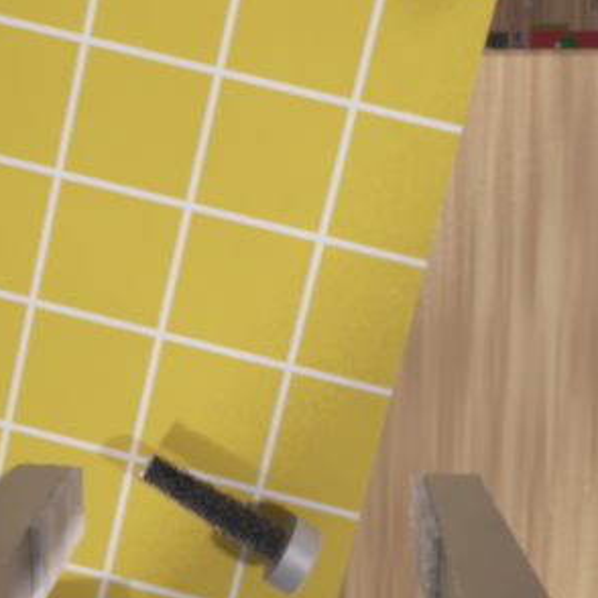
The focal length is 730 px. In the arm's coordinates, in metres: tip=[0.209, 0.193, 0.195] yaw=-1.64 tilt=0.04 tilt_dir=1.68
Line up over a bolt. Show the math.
Bolt: at (255, 531)
Going straight down, the gripper lands at: (302, 293)
Error right in the image ~ -0.013 m
Error up in the image ~ -0.077 m
Image right, in the arm's axes = (cos(yaw), sin(yaw)) = (cos(-1.64), sin(-1.64)) = (-0.069, -0.998)
Image up, in the arm's axes = (-sin(yaw), cos(yaw)) = (0.998, -0.069)
Move = error right * image right + error up * image up = -0.013 * (-0.069, -0.998) + (-0.077) * (0.998, -0.069) = (-0.076, 0.018) m
Target = tip + move = (0.209, 0.193) + (-0.076, 0.018) = (0.133, 0.211) m
Distance to move = sqrt((-0.076)**2 + 0.018**2) = 0.078 m
Lined up before the move (within 0.02 m)? 0.078 >= 0.02, so no
